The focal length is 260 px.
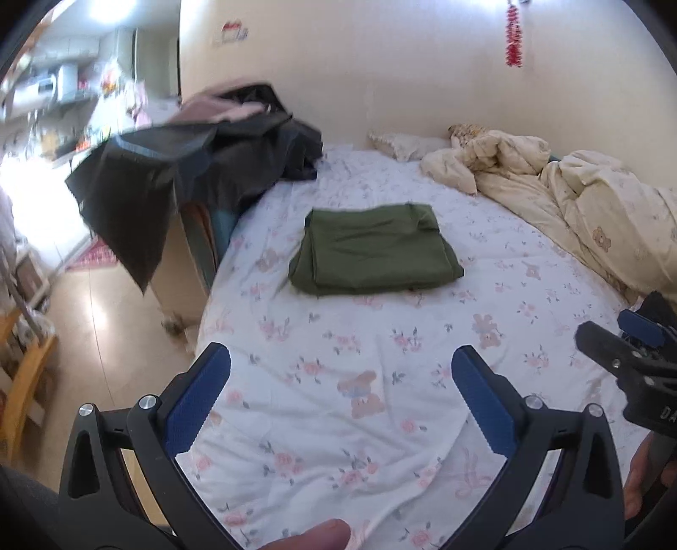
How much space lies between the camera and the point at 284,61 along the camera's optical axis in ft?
3.630

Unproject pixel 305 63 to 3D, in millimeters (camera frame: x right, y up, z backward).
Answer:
(-194, 1190, -1131)

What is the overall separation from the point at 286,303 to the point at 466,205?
685 mm

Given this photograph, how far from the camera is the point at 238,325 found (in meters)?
0.362

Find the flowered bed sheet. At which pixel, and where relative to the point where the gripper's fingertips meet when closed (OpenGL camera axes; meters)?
[338, 380], offset (-0.001, -0.100, -0.174)

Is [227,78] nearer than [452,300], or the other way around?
[452,300]

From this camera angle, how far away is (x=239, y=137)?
56.7 cm

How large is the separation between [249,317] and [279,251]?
0.177 meters

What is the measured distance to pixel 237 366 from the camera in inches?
11.97

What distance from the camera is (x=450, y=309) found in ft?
1.368

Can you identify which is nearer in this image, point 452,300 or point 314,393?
point 314,393

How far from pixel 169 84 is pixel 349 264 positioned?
3.056 metres

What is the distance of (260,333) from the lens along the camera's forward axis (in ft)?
1.165

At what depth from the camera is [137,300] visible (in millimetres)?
1015

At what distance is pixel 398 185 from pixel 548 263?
59.2cm

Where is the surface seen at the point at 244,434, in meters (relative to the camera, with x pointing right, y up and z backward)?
(-0.106, -0.181, -0.236)

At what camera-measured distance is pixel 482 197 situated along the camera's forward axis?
88.3 cm

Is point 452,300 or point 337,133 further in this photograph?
point 337,133
